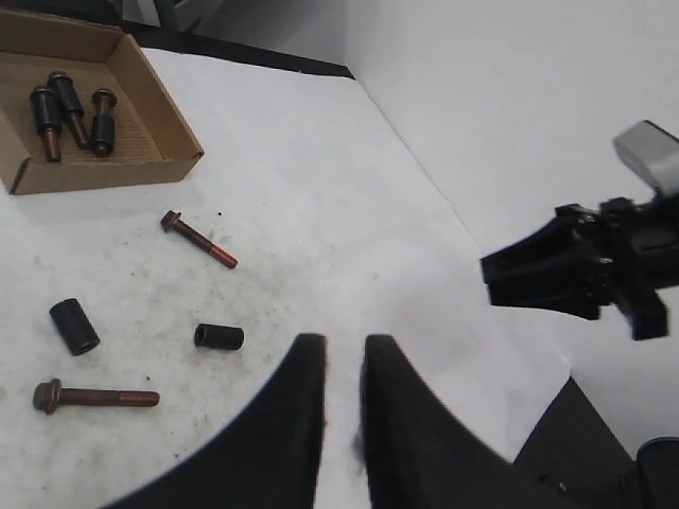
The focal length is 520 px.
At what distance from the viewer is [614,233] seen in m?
0.34

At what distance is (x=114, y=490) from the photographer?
30.8 centimetres

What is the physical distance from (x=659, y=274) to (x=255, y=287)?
1.030 feet

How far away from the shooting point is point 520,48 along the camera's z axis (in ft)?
2.44

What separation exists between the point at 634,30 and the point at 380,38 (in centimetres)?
38.9

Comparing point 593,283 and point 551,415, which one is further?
point 551,415

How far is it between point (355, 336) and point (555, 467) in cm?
29.9

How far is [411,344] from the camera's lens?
1.878 ft

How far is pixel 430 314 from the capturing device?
0.63m

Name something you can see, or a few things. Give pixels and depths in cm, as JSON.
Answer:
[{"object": "box", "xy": [160, 106], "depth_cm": 49.3}]

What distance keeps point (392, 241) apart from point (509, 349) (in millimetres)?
218

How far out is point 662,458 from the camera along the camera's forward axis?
48.5cm

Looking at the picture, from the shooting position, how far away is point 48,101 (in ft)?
1.40

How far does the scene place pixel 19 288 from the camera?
1.122 feet

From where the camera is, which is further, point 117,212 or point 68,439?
point 117,212

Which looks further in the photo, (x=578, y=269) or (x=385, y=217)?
(x=385, y=217)

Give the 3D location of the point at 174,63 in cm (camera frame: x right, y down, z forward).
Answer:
(-19.0, -19.3, 60.4)

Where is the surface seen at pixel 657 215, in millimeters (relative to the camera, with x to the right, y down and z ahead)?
(206, -10, 344)
